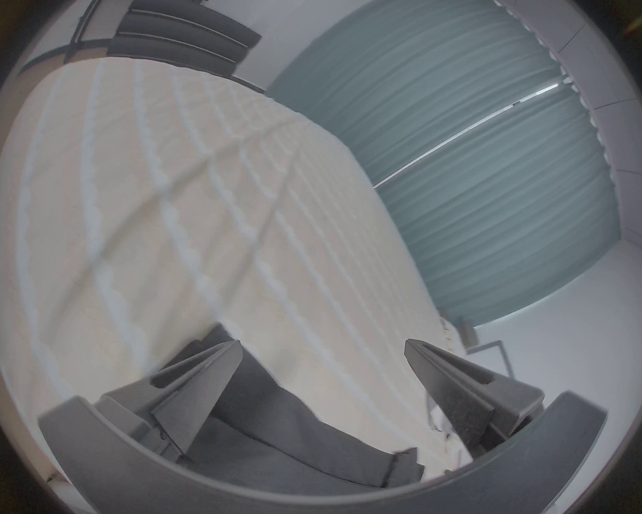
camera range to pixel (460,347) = 108.0 cm
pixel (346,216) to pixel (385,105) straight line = 142.3 cm
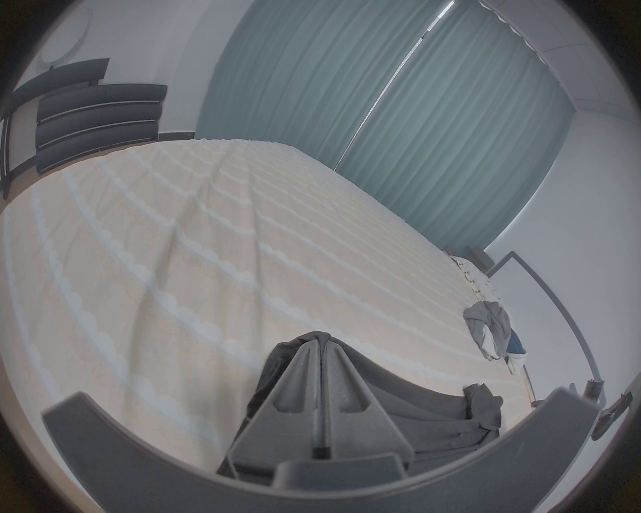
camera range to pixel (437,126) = 101.9 cm
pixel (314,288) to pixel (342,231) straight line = 22.7 cm
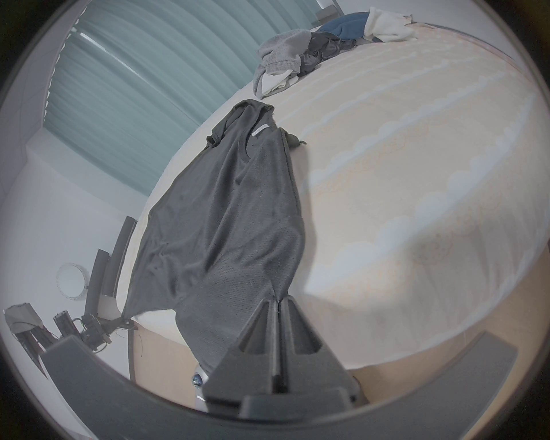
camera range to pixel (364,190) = 9.4 cm
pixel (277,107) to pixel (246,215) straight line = 24.8 cm
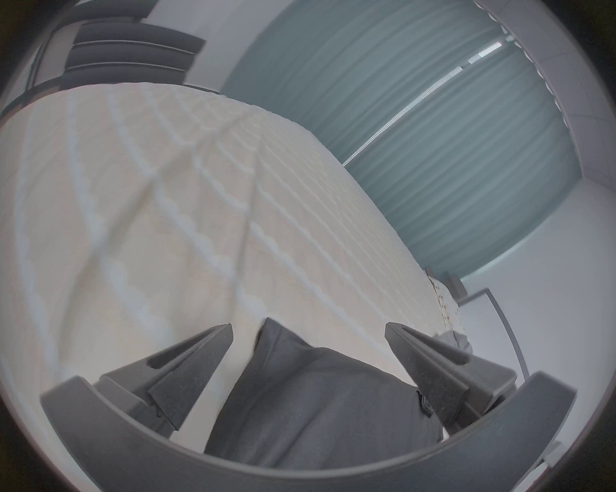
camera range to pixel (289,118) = 131.8 cm
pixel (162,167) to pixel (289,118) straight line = 160.9 cm
